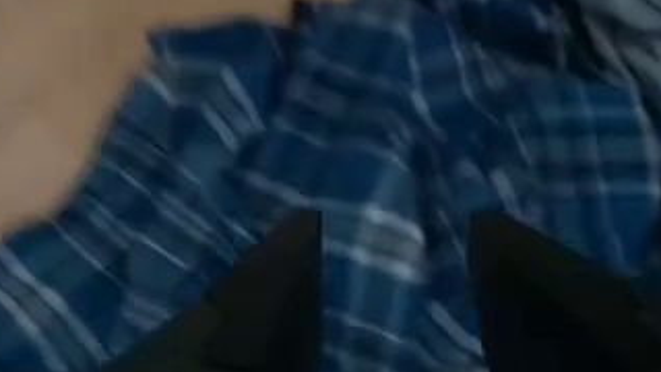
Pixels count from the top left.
**Along the gripper's axis, how far is the plaid at (374, 162) ahead of the jaws? In inches, please.**
6

